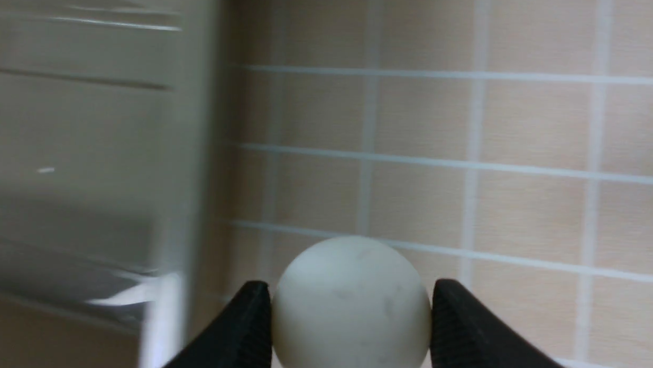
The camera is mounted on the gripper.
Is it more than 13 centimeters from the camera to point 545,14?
yes

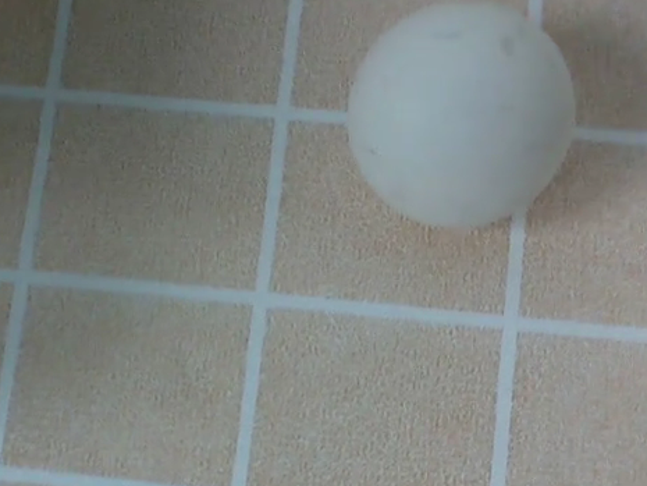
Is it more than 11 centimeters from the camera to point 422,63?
yes

